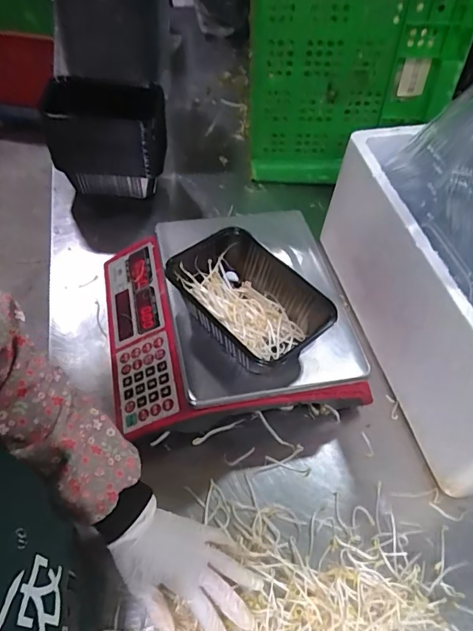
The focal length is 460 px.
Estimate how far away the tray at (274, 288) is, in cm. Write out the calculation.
Endpoints: (192, 244), (299, 355)
Actual size ≈ 17.9 cm
Apparent size = √((299 − 192)² + (355 − 244)²) = 154 px
Distance from the camera = focal length × actual size ÷ apparent size = 460 × 17.9 ÷ 154 = 53.5 cm
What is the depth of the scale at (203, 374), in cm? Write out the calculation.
Endpoints: (107, 339), (346, 307)
Actual size ≈ 33.3 cm
Apparent size = √((346 − 107)² + (339 − 307)²) = 241 px
Distance from the camera = focal length × actual size ÷ apparent size = 460 × 33.3 ÷ 241 = 63.6 cm
